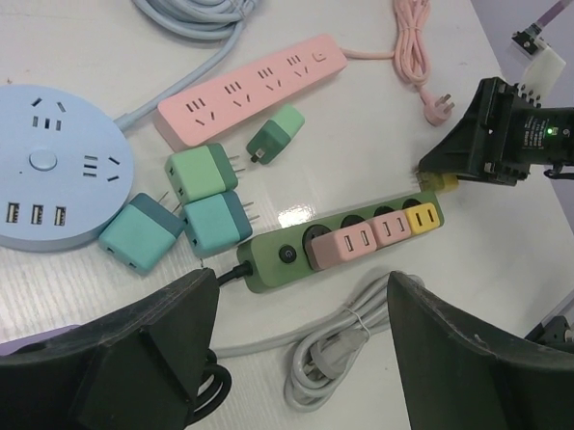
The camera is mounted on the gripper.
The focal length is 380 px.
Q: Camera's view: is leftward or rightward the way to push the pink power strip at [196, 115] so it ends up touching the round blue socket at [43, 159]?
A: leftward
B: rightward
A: A: leftward
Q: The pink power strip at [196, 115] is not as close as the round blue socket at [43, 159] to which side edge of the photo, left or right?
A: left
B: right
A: A: left
